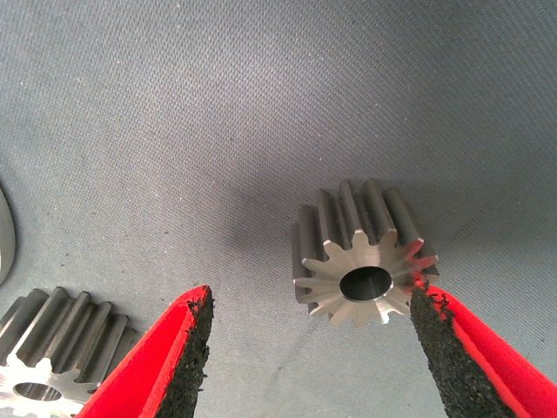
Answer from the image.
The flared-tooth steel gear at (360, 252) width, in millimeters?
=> It measures about 39 millimeters.
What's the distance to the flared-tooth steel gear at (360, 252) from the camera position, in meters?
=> Depth: 0.089 meters.
